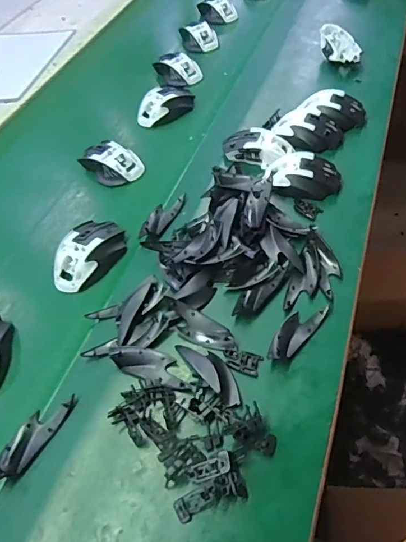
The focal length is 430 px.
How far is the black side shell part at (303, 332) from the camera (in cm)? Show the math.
Edges: (328, 304), (277, 360)
Physical size: about 9.0 cm
Apparent size = sqrt((328 - 277)^2 + (360 - 304)^2) = 76 px
Distance = focal length * physical size / apparent size = 430 * 9.0 / 76 = 50.9 cm
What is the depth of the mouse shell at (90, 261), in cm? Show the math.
Edges: (115, 223), (55, 287)
Physical size: about 11.8 cm
Apparent size = sqrt((115 - 55)^2 + (287 - 223)^2) = 88 px
Distance = focal length * physical size / apparent size = 430 * 11.8 / 88 = 57.7 cm
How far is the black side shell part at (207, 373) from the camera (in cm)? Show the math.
Edges: (181, 345), (235, 407)
Physical size: about 9.1 cm
Apparent size = sqrt((235 - 181)^2 + (407 - 345)^2) = 82 px
Distance = focal length * physical size / apparent size = 430 * 9.1 / 82 = 47.7 cm
